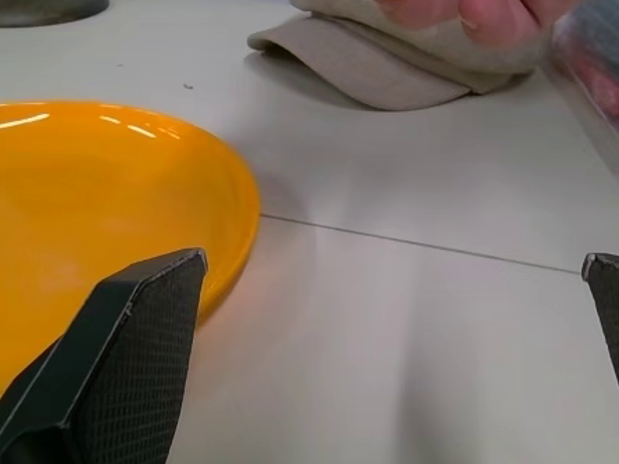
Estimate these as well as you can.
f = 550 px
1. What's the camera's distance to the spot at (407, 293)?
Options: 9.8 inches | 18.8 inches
9.8 inches
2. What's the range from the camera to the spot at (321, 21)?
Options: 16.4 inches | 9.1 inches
16.4 inches
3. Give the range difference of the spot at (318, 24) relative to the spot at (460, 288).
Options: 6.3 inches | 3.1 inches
6.3 inches
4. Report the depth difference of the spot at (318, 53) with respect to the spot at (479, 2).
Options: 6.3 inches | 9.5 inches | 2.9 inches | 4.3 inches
9.5 inches
